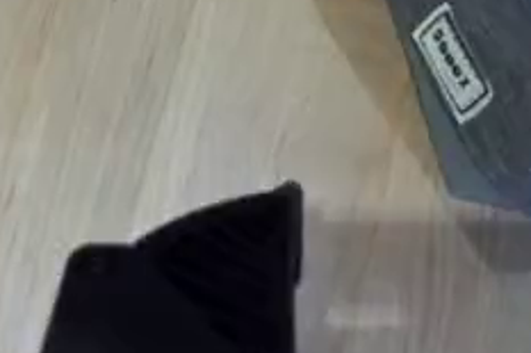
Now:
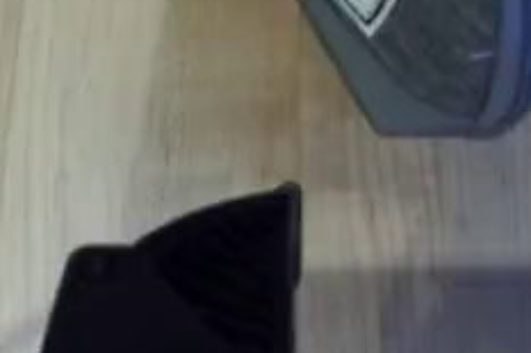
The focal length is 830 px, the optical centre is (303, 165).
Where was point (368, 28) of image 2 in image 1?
[460, 116]
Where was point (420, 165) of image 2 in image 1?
[481, 227]
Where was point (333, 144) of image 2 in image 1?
[414, 195]
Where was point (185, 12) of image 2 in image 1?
[316, 60]
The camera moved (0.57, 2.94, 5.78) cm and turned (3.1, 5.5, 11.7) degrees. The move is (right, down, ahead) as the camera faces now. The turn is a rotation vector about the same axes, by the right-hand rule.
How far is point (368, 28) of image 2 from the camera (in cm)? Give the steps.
In image 1: (460, 116)
Lens distortion: small
Without the rotation = (460, 116) rotated by (-3.1, -5.5, -11.7) degrees = (371, 139)
Parallax in y = 139 - 28 = 111 px
Pixels from centre = 139 - 165 = -26 px
Depth = (focal length · move down - pixels from centre · move ahead) / parallax = (830 · 2.94 - (-26) · 5.78) / 111 = (2440.2 - (-150.28)) / 111 = 2590.48 / 111 = 23.3 cm
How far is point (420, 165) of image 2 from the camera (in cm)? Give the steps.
In image 1: (481, 227)
Lens distortion: small
Without the rotation = (481, 227) rotated by (-3.1, -5.5, -11.7) degrees = (413, 242)
Parallax in y = 242 - 165 = 77 px
Pixels from centre = 242 - 165 = 77 px
Depth = (focal length · move down - pixels from centre · move ahead) / parallax = (830 · 2.94 - 77 · 5.78) / 77 = (2440.2 - 445.06) / 77 = 1995.14 / 77 = 25.9 cm
